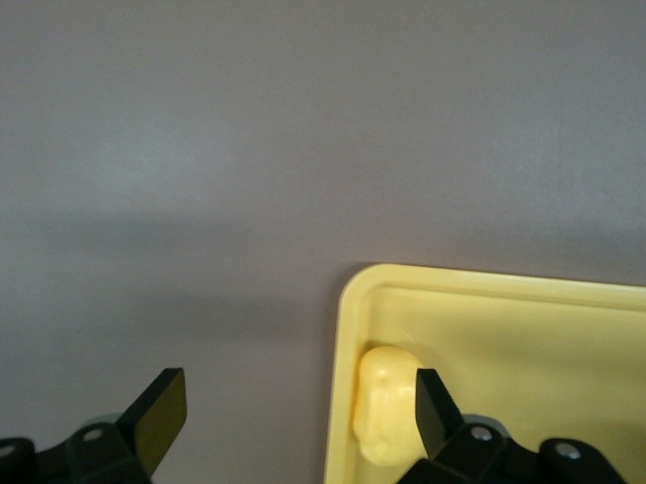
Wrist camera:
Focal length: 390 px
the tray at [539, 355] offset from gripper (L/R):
18.8 cm right
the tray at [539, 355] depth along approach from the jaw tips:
15.7 cm
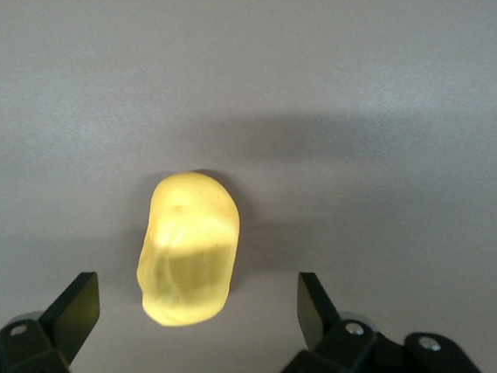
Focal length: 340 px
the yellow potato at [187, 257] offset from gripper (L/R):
0.7 cm left
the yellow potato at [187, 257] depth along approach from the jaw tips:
1.9 cm
